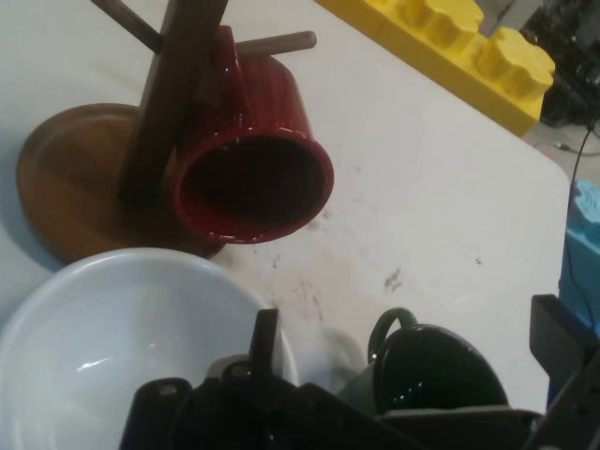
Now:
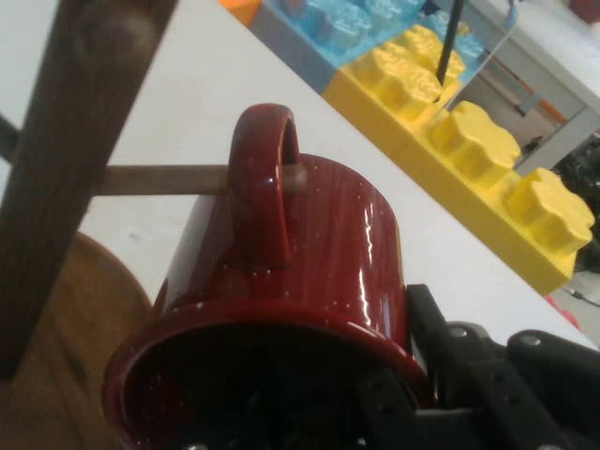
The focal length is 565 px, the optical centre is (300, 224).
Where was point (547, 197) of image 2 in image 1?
[511, 52]
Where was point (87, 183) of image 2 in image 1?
[202, 57]
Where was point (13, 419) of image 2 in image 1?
[162, 226]
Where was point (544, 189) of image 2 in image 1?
[507, 46]
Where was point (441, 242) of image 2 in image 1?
[418, 97]
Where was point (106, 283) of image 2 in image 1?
hidden
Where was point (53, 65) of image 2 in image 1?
out of view
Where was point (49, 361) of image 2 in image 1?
[173, 192]
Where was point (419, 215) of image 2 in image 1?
[398, 78]
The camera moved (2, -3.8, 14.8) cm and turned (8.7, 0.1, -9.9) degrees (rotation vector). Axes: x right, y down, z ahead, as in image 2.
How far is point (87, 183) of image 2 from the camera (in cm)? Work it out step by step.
In image 1: (202, 57)
Lens distortion: small
Without the rotation = (202, 57) rotated by (-8.7, -0.1, 9.9) degrees = (226, 133)
Disparity in x = 226 - 87 = 139 px
Pixels from centre = 226 - 300 = -74 px
Depth = (focal length * move right - pixels from centre * move ahead) / disparity = (565 * 2 - (-74) * 14.8) / 139 = (1130 - (-1095.2)) / 139 = 2225.2 / 139 = 16.0 cm
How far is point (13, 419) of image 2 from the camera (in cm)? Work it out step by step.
In image 1: (162, 226)
Lens distortion: small
Without the rotation = (162, 226) rotated by (-8.7, -0.1, 9.9) degrees = (154, 288)
Disparity in x = 154 - 13 = 141 px
Pixels from centre = 154 - 300 = -146 px
Depth = (focal length * move right - pixels from centre * move ahead) / disparity = (565 * 2 - (-146) * 14.8) / 141 = (1130 - (-2160.8)) / 141 = 3290.8 / 141 = 23.3 cm
